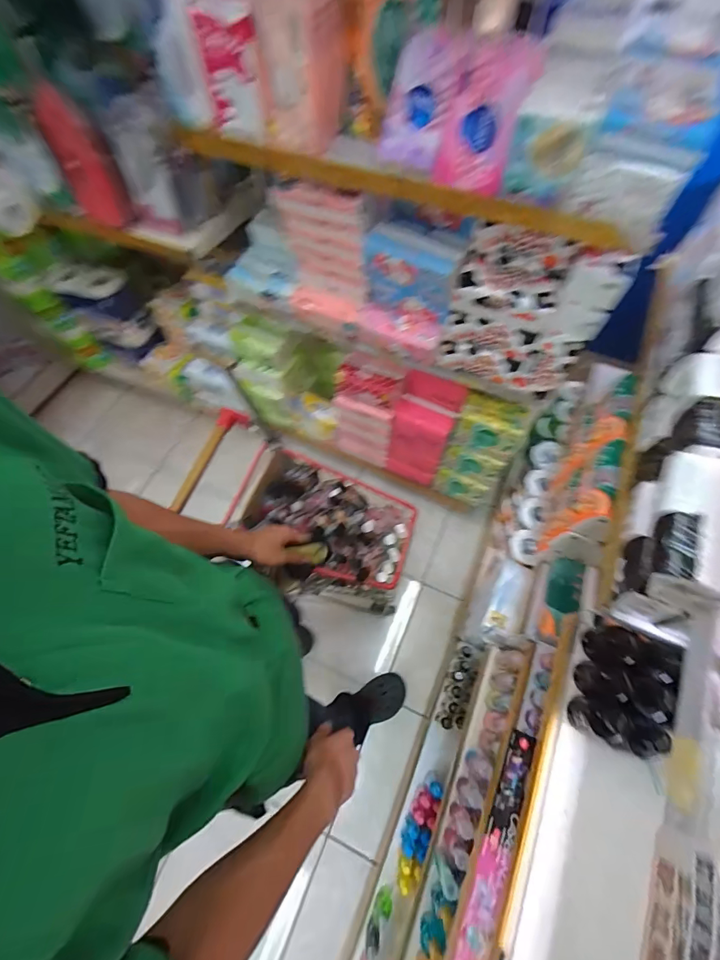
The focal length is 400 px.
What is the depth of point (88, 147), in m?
0.932
